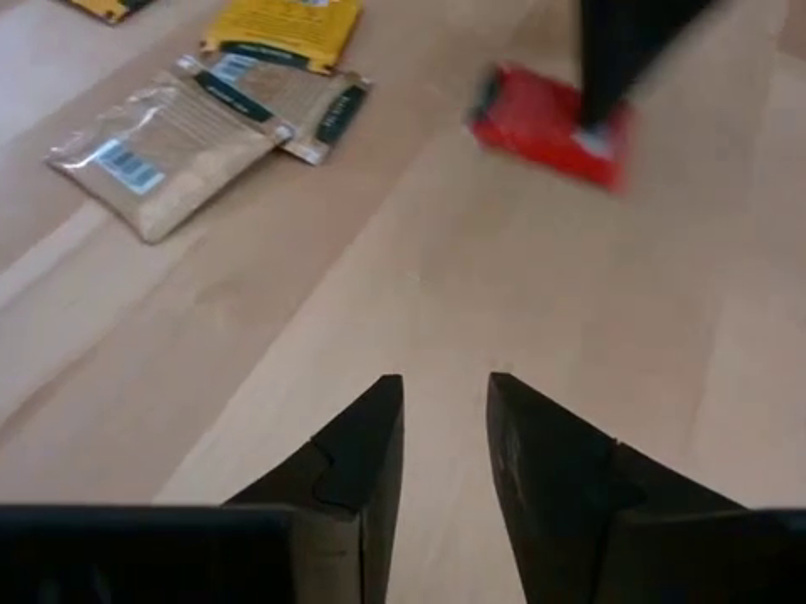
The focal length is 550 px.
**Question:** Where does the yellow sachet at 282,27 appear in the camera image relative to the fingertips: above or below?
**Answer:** above

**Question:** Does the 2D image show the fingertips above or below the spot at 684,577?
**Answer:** above

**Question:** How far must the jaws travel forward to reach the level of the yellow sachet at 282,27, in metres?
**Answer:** 0.197 metres

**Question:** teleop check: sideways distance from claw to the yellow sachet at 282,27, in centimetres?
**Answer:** 6.7 centimetres to the left

